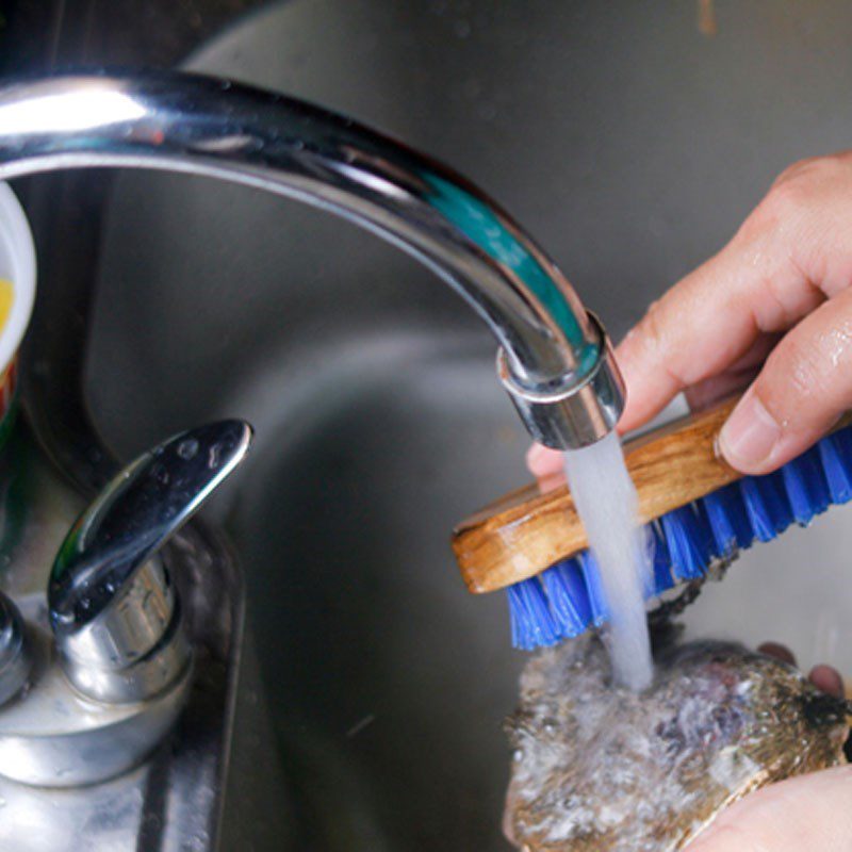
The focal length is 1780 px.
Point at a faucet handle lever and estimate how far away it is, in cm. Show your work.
Location: (131, 571)
Edges: (84, 692), (191, 430)
Size in the image = √((191 − 84)² + (692 − 430)²) = 283 px
Physical size ≈ 6.6 cm
Distance = focal length × physical size / size in the image = 1780 × 6.6 / 283 = 41.5 cm
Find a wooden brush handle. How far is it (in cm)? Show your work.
Location: (555, 513)
Edges: (459, 567), (736, 400)
Size in the image = √((736 − 459)² + (567 − 400)²) = 323 px
Physical size ≈ 8.6 cm
Distance = focal length × physical size / size in the image = 1780 × 8.6 / 323 = 47.4 cm
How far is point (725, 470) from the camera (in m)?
0.486
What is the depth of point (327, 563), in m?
0.607
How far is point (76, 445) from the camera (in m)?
0.531
